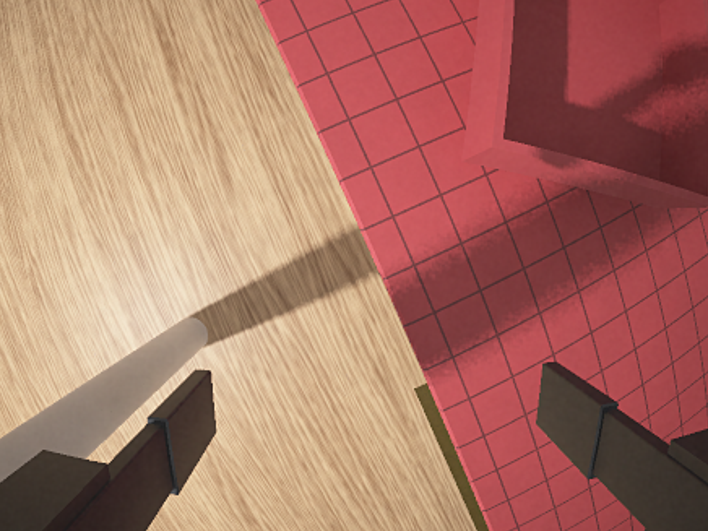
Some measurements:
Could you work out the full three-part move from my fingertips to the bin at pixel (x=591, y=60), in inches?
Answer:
7.1 inches right, 7.0 inches up and 7.0 inches forward
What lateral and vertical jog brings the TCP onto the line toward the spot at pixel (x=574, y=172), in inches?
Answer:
5.2 inches right and 3.2 inches up
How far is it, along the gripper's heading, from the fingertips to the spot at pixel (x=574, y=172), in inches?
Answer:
5.3 inches
